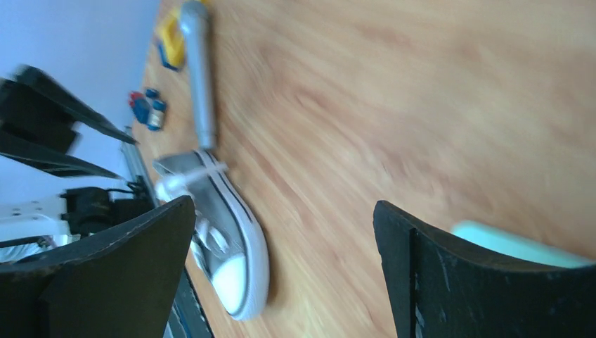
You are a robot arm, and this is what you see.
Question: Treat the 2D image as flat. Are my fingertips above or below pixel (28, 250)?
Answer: Above

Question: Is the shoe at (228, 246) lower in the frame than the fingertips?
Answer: Yes

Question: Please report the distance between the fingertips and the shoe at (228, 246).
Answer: About 0.220 m

